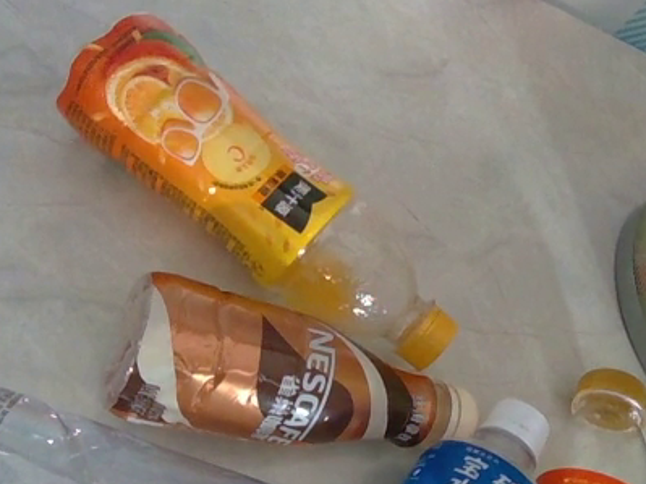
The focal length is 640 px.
the orange juice bottle at column 141, row 94 observed depth: 26.3 cm
length estimate for the orange juice bottle at column 141, row 94: 20.2 cm
the orange juice bottle at column 141, row 94_width: 5.2 cm
